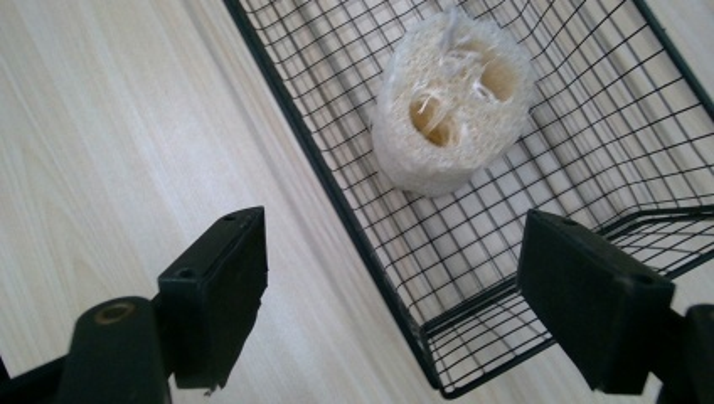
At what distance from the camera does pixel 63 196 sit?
236mm

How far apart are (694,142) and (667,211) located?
0.164 feet

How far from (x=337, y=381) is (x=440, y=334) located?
2.63 inches

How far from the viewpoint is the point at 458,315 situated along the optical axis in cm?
21.3

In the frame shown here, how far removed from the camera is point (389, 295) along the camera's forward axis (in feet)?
0.456

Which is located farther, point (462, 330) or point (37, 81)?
point (37, 81)

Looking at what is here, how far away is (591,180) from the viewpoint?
0.702 ft

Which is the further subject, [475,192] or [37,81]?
[37,81]

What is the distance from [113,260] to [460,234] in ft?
0.711

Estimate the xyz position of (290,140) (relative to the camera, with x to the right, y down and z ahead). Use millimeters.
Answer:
(-41, -38, 228)

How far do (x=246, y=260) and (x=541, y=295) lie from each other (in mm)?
71

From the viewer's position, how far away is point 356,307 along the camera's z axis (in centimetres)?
21.9

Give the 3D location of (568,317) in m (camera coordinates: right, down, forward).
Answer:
(0.046, 0.025, 0.078)

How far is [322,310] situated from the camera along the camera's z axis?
0.721ft

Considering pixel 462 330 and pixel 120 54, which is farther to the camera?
pixel 120 54

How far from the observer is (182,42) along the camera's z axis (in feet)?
0.782

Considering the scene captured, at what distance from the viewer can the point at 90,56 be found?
242mm
